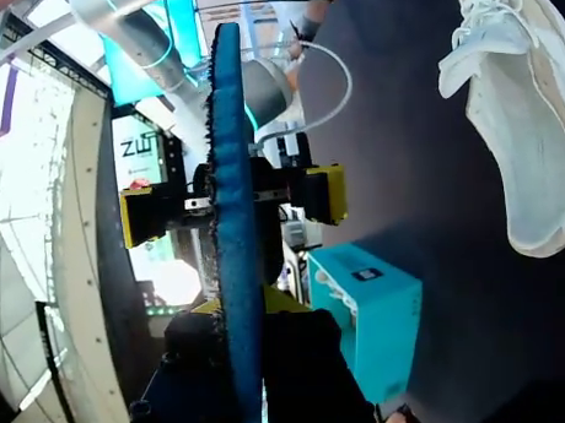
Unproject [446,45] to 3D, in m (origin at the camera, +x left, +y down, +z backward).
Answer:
(-0.230, -0.211, -0.245)

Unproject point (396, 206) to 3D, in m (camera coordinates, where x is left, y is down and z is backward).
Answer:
(-0.229, -0.006, -0.488)

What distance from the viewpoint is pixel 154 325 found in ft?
18.21

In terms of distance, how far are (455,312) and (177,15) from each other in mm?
1809

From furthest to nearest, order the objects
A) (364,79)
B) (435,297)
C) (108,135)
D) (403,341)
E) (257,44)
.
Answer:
(108,135)
(257,44)
(364,79)
(403,341)
(435,297)

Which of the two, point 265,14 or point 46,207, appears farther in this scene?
point 46,207

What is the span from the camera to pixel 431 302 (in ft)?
1.29

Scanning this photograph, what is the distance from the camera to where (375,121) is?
1.632 feet

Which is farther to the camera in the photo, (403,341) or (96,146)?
(96,146)

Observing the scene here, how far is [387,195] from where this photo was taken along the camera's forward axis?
51.6cm

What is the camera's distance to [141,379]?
15.556ft

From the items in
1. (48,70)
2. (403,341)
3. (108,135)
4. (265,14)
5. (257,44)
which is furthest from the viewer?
(108,135)

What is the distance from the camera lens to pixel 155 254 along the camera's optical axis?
551.4 centimetres

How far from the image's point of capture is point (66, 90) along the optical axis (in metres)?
3.70

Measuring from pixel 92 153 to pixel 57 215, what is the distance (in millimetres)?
1751

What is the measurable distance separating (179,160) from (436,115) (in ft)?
21.88

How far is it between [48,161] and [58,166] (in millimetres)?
280

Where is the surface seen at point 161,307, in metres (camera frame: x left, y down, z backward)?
(2.894, 2.436, -5.610)

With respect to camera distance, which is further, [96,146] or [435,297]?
[96,146]

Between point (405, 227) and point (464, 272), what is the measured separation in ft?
0.56

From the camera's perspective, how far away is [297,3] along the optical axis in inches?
59.07

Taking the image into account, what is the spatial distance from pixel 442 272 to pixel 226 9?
3756mm

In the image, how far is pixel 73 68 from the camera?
11.456 ft
